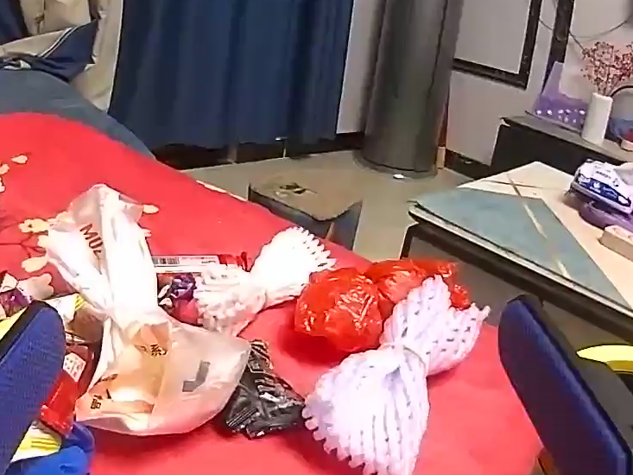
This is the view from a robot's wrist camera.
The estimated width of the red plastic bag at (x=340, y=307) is 54 mm.
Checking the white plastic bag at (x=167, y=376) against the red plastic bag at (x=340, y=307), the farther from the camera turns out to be the red plastic bag.
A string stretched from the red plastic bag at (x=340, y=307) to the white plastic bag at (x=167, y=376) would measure 126 mm.
